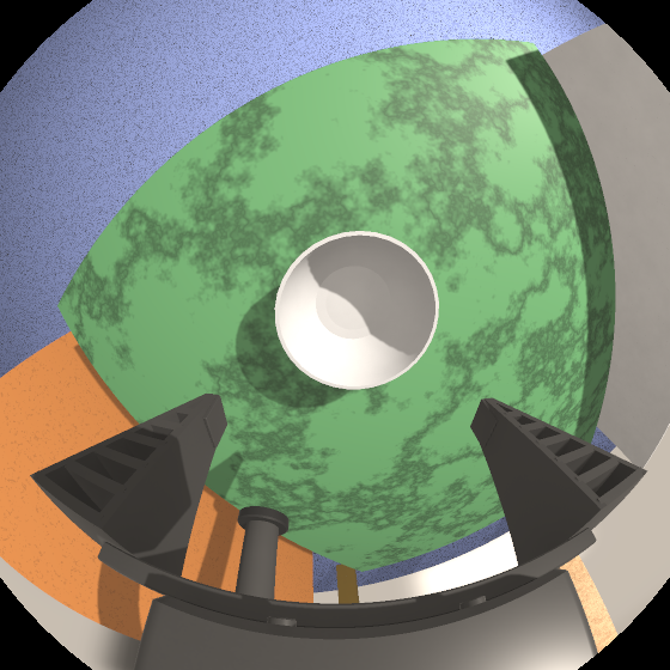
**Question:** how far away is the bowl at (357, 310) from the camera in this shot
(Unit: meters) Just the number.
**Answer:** 0.225

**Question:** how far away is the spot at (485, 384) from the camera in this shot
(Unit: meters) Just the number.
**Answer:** 0.272

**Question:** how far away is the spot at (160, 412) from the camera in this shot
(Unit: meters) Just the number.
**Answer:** 0.264

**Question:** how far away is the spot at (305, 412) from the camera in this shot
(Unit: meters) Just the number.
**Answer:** 0.269

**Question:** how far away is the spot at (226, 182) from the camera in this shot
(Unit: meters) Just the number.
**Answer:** 0.179

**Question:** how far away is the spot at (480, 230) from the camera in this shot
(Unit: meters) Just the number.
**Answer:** 0.204

